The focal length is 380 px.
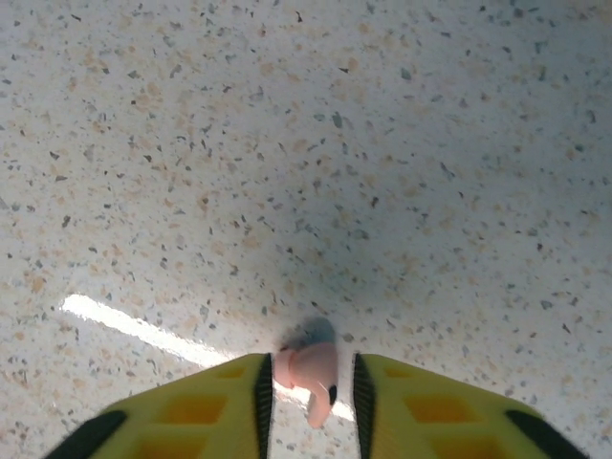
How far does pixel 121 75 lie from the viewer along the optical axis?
0.119 m

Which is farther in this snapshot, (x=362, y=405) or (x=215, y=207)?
(x=215, y=207)

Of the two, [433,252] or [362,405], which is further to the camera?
[433,252]

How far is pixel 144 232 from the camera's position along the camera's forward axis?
126 millimetres

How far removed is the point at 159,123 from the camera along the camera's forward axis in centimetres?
12.1

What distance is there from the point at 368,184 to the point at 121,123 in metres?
0.083

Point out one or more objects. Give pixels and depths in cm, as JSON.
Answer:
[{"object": "pink earbud", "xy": [306, 369], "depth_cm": 11.9}]

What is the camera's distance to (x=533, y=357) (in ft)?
0.437

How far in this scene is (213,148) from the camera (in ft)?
0.403

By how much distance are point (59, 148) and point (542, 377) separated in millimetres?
185

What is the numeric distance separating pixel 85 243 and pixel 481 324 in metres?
0.140

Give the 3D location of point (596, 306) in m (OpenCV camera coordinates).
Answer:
(0.102, 0.026, 0.131)

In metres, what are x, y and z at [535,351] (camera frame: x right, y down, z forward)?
(0.082, 0.042, 0.133)

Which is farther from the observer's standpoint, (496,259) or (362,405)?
(496,259)

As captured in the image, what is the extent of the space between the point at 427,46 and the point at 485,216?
5.9 centimetres

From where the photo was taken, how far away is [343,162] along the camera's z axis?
0.406ft

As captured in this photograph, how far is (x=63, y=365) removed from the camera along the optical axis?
0.429ft

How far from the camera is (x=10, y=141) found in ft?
0.398
